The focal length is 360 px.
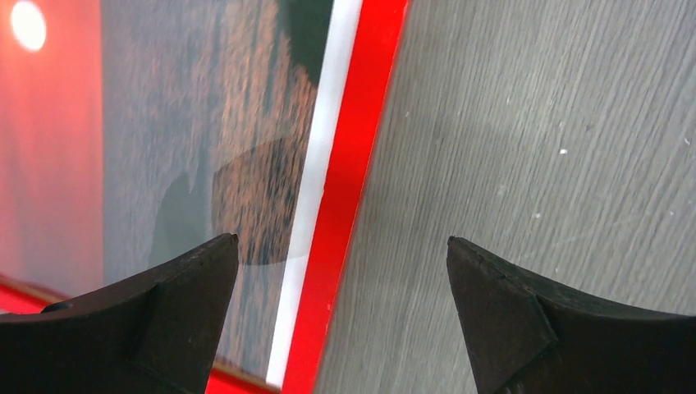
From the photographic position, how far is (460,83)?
0.572ft

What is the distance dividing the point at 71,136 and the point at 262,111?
14.6 cm

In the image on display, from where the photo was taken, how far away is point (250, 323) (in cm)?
25.1

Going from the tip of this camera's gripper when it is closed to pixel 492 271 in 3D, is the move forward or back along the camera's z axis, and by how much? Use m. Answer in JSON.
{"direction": "back", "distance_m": 0.046}

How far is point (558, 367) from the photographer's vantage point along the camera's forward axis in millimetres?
72

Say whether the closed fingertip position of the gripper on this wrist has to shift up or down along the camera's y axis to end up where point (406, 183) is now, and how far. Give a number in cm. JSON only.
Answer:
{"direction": "up", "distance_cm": 2.7}

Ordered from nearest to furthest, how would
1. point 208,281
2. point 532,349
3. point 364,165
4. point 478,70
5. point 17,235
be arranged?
point 532,349 < point 208,281 < point 478,70 < point 364,165 < point 17,235

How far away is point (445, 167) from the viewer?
18.8 cm

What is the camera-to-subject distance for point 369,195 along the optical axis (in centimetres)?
20.3

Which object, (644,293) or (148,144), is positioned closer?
(644,293)

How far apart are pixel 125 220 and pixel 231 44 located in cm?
14.8

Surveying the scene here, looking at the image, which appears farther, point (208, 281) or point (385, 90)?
point (385, 90)

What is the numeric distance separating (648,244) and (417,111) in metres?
0.133

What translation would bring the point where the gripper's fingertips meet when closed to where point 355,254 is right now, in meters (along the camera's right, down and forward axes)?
(0.007, 0.015, 0.066)

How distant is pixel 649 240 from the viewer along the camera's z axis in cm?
17.4

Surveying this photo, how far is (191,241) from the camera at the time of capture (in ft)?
0.794

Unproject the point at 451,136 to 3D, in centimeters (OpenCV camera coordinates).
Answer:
(5.3, -3.2, 18.3)

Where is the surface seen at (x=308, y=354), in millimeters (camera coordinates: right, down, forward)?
(-27, 107, 243)

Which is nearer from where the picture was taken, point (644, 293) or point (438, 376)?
point (644, 293)

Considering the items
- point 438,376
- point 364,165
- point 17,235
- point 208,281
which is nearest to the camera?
point 208,281

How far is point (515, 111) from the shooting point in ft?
0.565

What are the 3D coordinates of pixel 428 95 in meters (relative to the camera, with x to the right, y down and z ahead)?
(0.041, -0.053, 0.180)

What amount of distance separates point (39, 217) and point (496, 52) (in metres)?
0.336

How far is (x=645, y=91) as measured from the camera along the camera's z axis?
0.516ft

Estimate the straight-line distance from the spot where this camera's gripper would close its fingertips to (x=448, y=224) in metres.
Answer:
0.075

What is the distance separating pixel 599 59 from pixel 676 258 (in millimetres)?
106

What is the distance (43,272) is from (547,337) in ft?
1.187
